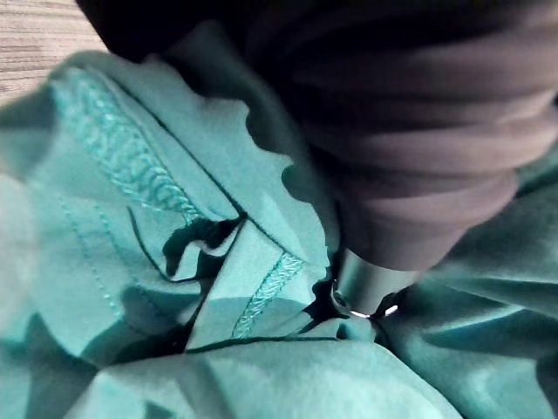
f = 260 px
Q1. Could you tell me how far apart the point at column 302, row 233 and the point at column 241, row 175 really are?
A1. ~0.9 inches

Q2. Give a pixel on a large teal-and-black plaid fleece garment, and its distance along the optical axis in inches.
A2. There isn't a large teal-and-black plaid fleece garment in this view.

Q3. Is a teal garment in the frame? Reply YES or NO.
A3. YES

